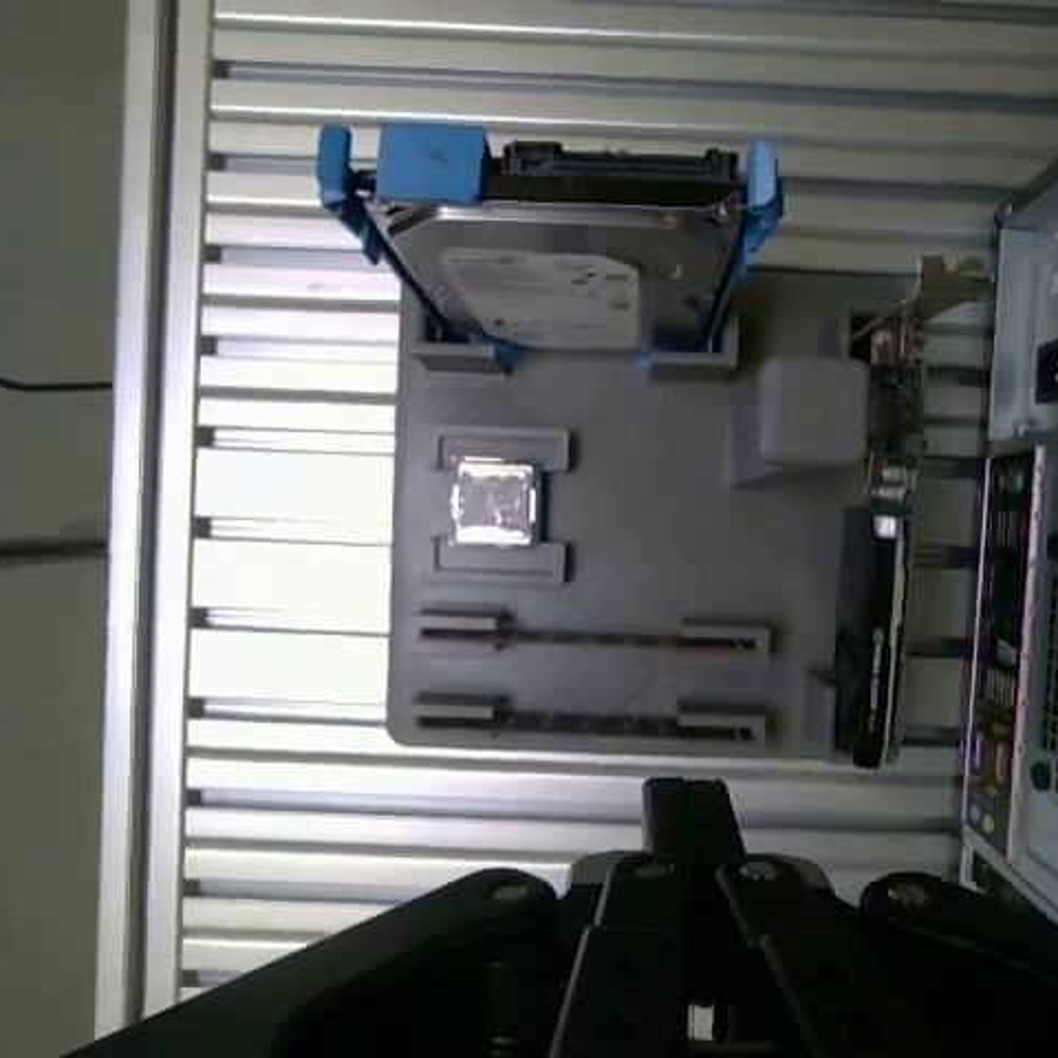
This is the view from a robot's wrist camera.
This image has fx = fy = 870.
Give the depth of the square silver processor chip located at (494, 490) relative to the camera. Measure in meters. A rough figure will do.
0.36 m.

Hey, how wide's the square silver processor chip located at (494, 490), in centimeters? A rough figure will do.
4 cm.

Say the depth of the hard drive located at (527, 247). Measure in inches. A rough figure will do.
10 in.

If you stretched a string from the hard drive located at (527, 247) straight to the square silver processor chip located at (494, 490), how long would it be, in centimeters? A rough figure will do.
13 cm.

